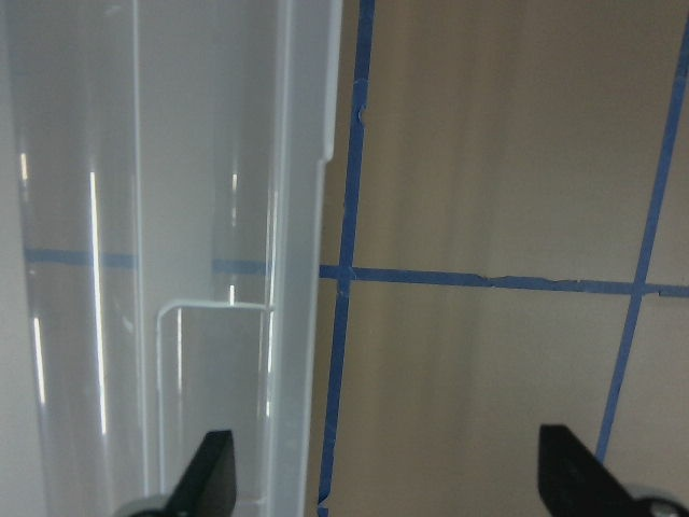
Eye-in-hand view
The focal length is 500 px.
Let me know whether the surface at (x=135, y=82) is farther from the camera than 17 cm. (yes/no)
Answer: Yes.
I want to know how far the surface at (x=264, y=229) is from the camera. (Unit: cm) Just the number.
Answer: 36
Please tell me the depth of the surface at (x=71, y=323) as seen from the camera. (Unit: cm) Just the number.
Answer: 36
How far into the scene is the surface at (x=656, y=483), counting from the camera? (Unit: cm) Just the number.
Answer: 46
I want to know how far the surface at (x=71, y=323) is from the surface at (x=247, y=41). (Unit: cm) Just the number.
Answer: 23
